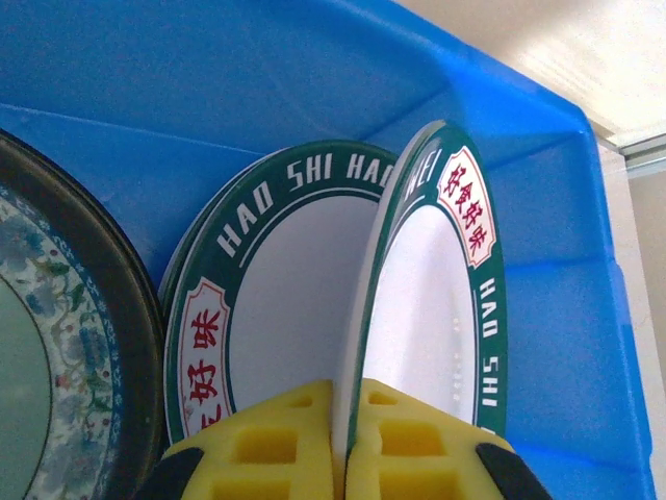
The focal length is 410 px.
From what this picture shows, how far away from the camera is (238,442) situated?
0.066 metres

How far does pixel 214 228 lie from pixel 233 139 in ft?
0.180

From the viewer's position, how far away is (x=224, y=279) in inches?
5.51

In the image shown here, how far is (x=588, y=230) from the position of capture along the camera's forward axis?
0.196 m

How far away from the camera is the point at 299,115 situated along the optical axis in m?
0.160

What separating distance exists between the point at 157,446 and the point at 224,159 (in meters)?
0.116

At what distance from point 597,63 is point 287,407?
1.428ft

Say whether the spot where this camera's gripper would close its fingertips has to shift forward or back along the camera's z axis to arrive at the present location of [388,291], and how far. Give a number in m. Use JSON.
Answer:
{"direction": "forward", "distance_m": 0.055}

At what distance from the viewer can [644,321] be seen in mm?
475

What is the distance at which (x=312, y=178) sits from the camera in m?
0.163

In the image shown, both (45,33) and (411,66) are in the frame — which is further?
(411,66)

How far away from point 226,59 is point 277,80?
0.019m

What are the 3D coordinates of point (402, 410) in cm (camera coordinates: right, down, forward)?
(1.3, 3.0, 7.5)

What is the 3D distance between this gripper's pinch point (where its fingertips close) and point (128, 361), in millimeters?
62

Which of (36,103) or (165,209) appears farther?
(165,209)

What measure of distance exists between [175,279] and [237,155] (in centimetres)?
7.6

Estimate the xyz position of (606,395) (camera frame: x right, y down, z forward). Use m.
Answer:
(0.126, 0.068, 0.188)

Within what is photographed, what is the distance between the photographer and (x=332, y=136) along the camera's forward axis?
0.182 metres

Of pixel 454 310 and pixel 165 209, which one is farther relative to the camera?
pixel 454 310

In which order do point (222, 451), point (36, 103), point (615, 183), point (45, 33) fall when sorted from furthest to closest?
1. point (615, 183)
2. point (36, 103)
3. point (45, 33)
4. point (222, 451)

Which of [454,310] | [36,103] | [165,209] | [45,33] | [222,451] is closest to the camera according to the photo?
[222,451]

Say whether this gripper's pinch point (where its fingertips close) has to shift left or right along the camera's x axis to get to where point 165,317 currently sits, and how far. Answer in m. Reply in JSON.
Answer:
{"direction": "left", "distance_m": 0.053}

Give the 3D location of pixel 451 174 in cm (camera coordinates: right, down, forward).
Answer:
(4.4, -2.8, 15.1)

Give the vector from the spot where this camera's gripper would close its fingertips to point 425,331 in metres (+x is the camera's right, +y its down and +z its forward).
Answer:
(0.037, 0.000, 0.078)

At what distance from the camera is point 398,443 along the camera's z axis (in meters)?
0.071

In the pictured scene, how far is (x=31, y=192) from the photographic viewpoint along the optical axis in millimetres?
107

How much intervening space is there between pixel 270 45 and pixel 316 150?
0.049m
